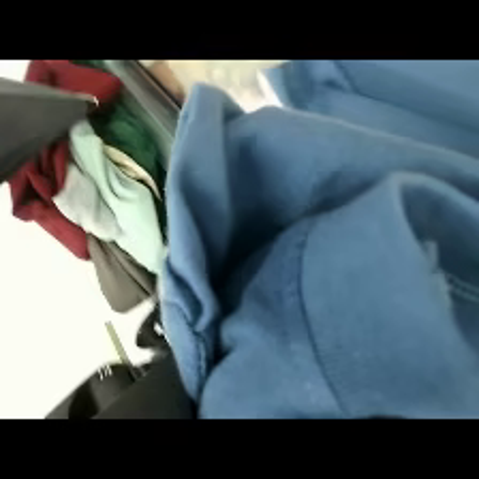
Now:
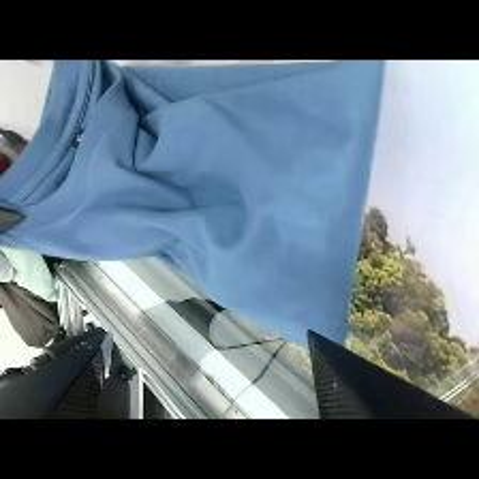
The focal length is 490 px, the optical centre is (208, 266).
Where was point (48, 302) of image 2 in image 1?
[149, 272]
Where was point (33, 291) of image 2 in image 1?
[136, 259]
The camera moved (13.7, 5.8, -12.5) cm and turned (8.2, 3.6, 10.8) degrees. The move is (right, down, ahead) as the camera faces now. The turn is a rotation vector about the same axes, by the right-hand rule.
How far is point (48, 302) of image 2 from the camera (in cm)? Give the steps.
Match in image 1: (149, 272)
Lens distortion: small
With the camera's turn undone = (149, 272) rotated by (-8.2, -3.6, -10.8) degrees = (126, 357)
Parallax in x = 126 - 48 = 78 px
Pixels from centre = 126 - 208 = -82 px
Depth = (focal length * move right - pixels from centre * move ahead) / parallax = (490 * 13.7 - (-82) * (-12.5)) / 78 = (6713 - 1025) / 78 = 5688 / 78 = 72.9 cm
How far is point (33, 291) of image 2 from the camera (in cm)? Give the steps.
Match in image 1: (136, 259)
Lens distortion: small
With the camera's turn undone = (136, 259) rotated by (-8.2, -3.6, -10.8) degrees = (110, 346)
Parallax in x = 110 - 33 = 77 px
Pixels from centre = 110 - 208 = -98 px
Depth = (focal length * move right - pixels from centre * move ahead) / parallax = (490 * 13.7 - (-98) * (-12.5)) / 77 = (6713 - 1225) / 77 = 5488 / 77 = 71.3 cm
